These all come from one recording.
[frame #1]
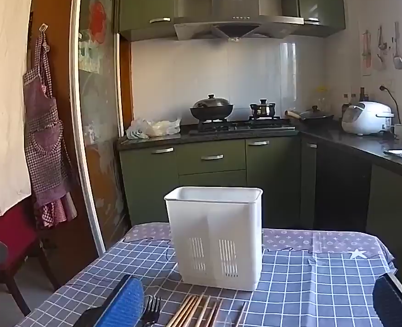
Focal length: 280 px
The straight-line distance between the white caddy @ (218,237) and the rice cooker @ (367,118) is 1.48 metres.
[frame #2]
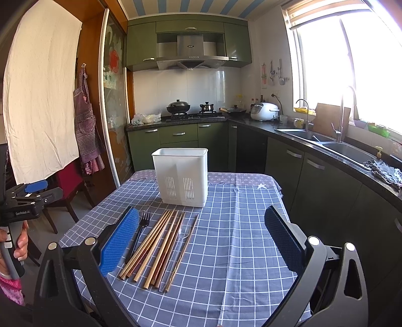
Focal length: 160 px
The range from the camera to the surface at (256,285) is 0.20 metres.
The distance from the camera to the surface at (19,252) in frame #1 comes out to 1.23 metres.
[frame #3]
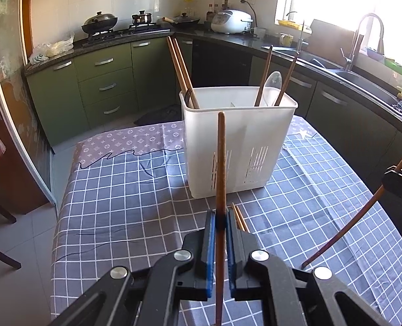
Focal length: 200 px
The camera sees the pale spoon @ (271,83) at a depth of 0.26 metres.
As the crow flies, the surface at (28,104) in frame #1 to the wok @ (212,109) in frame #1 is 1.25 metres.
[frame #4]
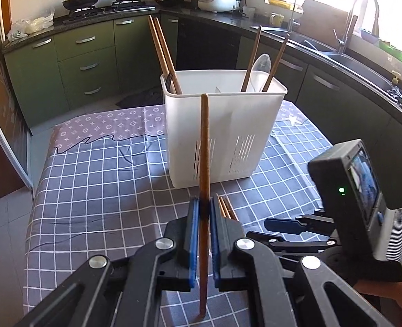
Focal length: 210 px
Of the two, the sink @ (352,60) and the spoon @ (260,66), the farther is the sink.
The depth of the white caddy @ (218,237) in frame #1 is 0.41 metres.
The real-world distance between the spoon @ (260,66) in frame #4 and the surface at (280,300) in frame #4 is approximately 0.26 metres.
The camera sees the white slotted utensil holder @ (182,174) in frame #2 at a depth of 0.40 metres.
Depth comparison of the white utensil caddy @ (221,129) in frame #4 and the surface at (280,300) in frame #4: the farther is the white utensil caddy @ (221,129) in frame #4.
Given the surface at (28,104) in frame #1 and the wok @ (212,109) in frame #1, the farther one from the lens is the wok @ (212,109) in frame #1.
